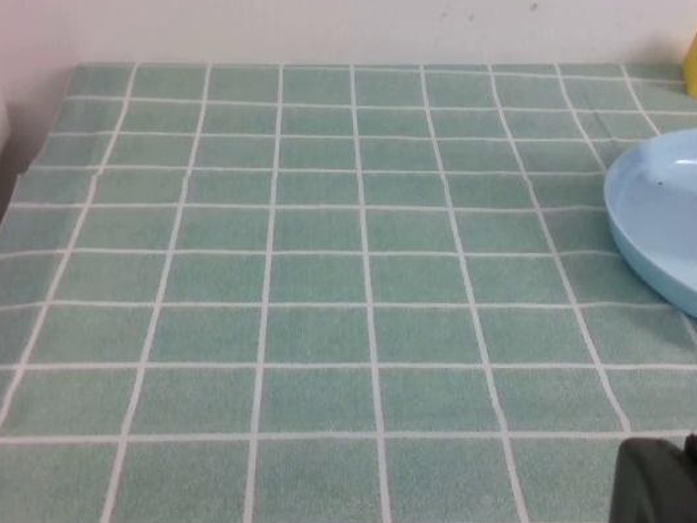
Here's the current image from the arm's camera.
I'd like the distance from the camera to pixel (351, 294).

Roughly 35.9 cm from the viewpoint.

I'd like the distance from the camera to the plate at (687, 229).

Roughly 40.4 cm from the viewpoint.

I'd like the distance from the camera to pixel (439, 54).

Roughly 55.6 cm from the viewpoint.

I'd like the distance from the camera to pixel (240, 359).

Roughly 32.4 cm from the viewpoint.

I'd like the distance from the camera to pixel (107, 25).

Roughly 53.0 cm from the viewpoint.

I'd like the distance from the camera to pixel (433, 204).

Roughly 42.2 cm from the viewpoint.

